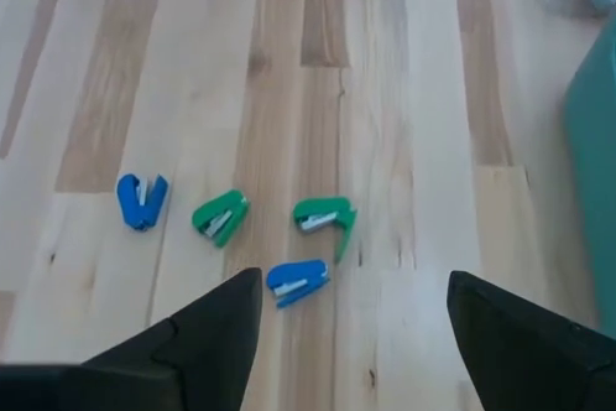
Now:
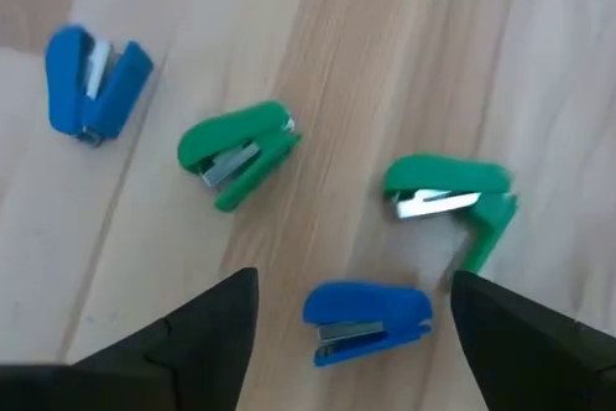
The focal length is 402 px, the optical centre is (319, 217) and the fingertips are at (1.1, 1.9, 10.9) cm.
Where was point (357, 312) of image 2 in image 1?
[293, 277]
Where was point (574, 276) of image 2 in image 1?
[395, 241]
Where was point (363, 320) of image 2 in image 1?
[296, 280]
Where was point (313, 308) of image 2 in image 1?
[271, 280]
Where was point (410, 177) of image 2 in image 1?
[304, 210]
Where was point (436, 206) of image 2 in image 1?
[319, 221]
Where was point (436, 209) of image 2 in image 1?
[319, 222]
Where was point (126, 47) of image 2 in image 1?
[156, 178]
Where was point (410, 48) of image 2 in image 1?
[296, 150]
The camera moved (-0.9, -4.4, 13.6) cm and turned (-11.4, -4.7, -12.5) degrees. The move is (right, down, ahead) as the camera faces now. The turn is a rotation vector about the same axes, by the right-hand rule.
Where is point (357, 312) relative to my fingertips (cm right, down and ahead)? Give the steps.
In image 1: (293, 277)
Lens distortion: small
Corrected for the turn = (293, 277) rotated by (11.4, 4.7, 12.5) degrees = (322, 194)
Shift in y = 194 − 312 = -118 px
Pixels from centre = 194 − 217 = -23 px
Depth = (focal length × move down − pixels from centre × move ahead) / shift = (402 × (-4.4) − (-23) × 13.6) / (-118) = (-1768.8 − (-312.8)) / (-118) = -1456 / (-118) = 12.3 cm
Right of the camera = (x − centre x) × depth / focal length = (357 − 319) × 12.3 / 402 = 1.2 cm
Down from the camera = (y − centre y) × depth / focal length = (312 − 217) × 12.3 / 402 = 2.9 cm
Offset = (right, down, depth) − fingertips = (1.2, 2.9, 12.3) − (1.1, 1.9, 10.9) = (0.1, 1.0, 1.4) cm
Between the fingers? maybe
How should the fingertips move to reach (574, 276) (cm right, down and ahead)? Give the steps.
In image 1: (395, 241)
Lens distortion: small
Corrected for the turn = (395, 241) rotated by (11.4, 4.7, 12.5) degrees = (432, 181)
Shift in x = 432 − 574 = -142 px
Pixels from centre = 432 − 319 = 113 px
Depth = (focal length × move right − pixels from centre × move ahead) / shift = (402 × (-0.9) − 113 × 13.6) / (-142) = (-361.8 − 1536.8) / (-142) = -1898.6 / (-142) = 13.4 cm
Right of the camera = (x − centre x) × depth / focal length = (574 − 319) × 13.4 / 402 = 8.5 cm
Down from the camera = (y − centre y) × depth / focal length = (276 − 217) × 13.4 / 402 = 2.0 cm
Offset = (right, down, depth) − fingertips = (8.5, 2.0, 13.4) − (1.1, 1.9, 10.9) = (7.4, 0.1, 2.5) cm
Between the fingers? no
